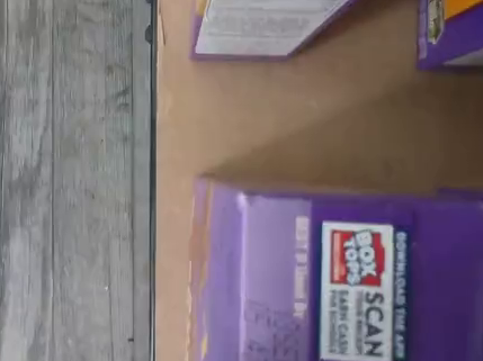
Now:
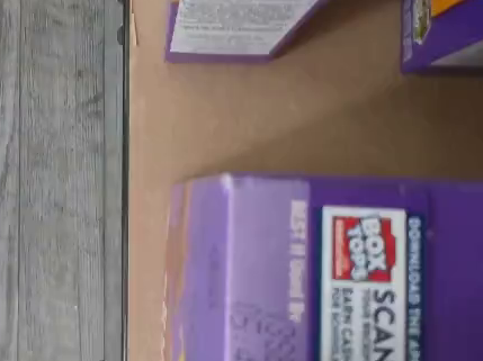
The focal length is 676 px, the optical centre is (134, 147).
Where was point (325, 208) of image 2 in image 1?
[325, 223]
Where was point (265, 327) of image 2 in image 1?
[273, 322]
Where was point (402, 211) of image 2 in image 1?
[390, 226]
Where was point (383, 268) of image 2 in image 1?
[374, 274]
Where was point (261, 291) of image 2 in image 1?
[270, 293]
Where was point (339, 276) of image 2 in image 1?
[336, 280]
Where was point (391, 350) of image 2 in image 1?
[380, 343]
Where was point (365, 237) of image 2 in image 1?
[358, 248]
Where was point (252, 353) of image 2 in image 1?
[262, 344]
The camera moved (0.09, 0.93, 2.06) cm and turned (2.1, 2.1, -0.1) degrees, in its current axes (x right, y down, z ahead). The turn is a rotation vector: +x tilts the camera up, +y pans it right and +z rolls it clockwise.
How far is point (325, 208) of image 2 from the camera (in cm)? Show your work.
Same point in image 1: (325, 223)
Lens distortion: small
Corrected for the turn = (325, 223) rotated by (-2.1, -2.1, 0.1) degrees = (299, 248)
Shift in y = 248 - 208 = 40 px
Pixels from centre = 248 - 147 = 101 px
Depth = (focal length · move down - pixels from centre · move ahead) / shift = (676 · 0.93 - 101 · 2.06) / 40 = (628.68 - 208.06) / 40 = 420.62 / 40 = 10.5 cm
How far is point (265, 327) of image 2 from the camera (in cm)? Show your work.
Same point in image 1: (273, 322)
Lens distortion: small
Corrected for the turn = (273, 322) rotated by (-2.1, -2.1, 0.1) degrees = (248, 348)
Shift in y = 348 - 327 = 21 px
Pixels from centre = 348 - 147 = 201 px
Depth = (focal length · move down - pixels from centre · move ahead) / shift = (676 · 0.93 - 201 · 2.06) / 21 = (628.68 - 414.06) / 21 = 214.62 / 21 = 10.2 cm
